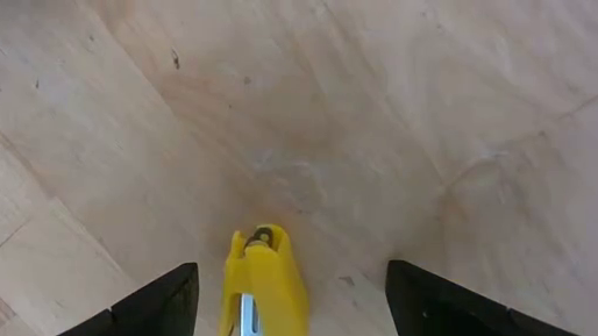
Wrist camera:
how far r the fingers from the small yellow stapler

Approximately 1.5 cm

